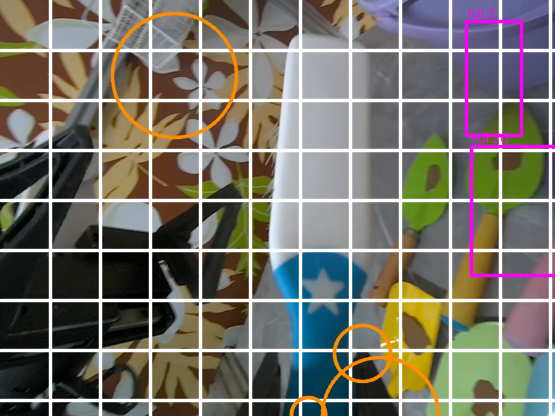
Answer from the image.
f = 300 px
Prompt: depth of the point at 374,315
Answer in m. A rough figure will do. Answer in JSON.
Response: {"answer_m": 0.37}

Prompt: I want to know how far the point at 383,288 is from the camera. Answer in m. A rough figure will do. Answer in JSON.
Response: {"answer_m": 0.33}

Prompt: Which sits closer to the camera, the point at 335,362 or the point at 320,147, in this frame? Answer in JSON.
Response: {"answer": "point at 335,362"}

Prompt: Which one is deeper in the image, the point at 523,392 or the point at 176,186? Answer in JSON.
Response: {"answer": "point at 176,186"}

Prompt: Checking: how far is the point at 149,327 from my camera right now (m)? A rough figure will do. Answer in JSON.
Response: {"answer_m": 0.21}

